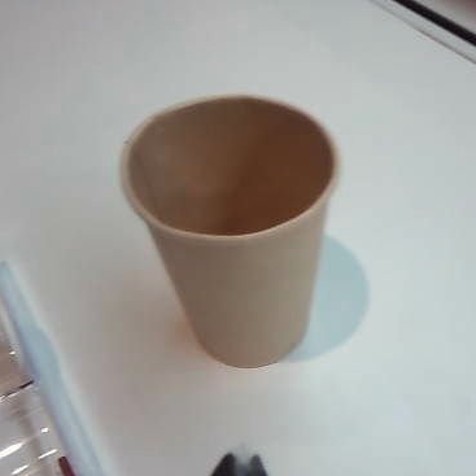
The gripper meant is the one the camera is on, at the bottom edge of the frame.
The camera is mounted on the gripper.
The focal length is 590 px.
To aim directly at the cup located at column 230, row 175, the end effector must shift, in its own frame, down.
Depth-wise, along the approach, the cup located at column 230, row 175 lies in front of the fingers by 15.4 centimetres.
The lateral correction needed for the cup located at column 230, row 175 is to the left.
